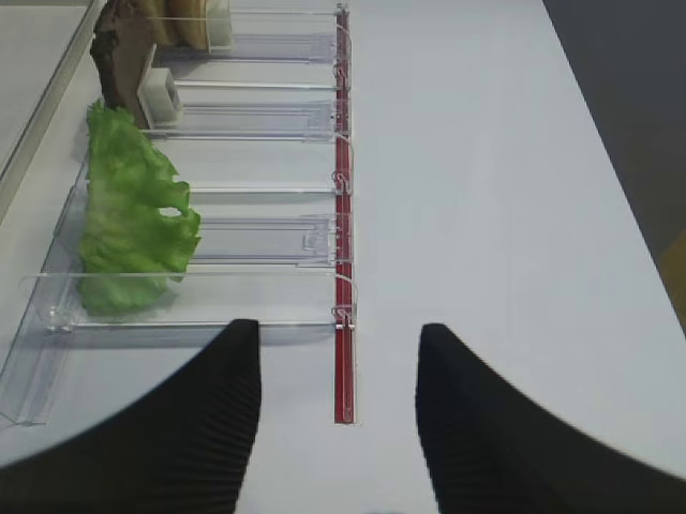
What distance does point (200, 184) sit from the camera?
37.6 centimetres

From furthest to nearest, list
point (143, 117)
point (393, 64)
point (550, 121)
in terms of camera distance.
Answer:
point (393, 64)
point (550, 121)
point (143, 117)

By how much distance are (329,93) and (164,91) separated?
13.3 centimetres

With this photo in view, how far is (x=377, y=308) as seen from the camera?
32.0 centimetres

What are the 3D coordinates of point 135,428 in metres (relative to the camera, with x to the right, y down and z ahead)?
(-0.029, 0.026, 0.072)

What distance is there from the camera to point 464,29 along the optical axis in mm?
501

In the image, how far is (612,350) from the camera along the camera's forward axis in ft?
1.010

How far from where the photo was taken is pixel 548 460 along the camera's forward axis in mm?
65

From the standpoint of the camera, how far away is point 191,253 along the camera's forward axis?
11.63 inches

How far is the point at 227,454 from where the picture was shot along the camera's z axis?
94 millimetres

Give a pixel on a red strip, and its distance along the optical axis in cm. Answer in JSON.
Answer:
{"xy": [343, 214], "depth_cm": 36.2}

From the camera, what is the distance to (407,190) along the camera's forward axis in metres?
0.378

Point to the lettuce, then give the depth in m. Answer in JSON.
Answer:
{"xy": [130, 214], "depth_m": 0.283}

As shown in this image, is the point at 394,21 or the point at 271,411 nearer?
the point at 271,411

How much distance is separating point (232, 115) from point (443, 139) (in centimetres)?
16.9

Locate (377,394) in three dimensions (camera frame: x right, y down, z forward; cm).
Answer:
(1.8, 8.5, 28.8)

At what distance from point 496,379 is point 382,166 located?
0.310 meters

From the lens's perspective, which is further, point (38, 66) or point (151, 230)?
point (38, 66)

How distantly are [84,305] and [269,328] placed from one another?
0.111m
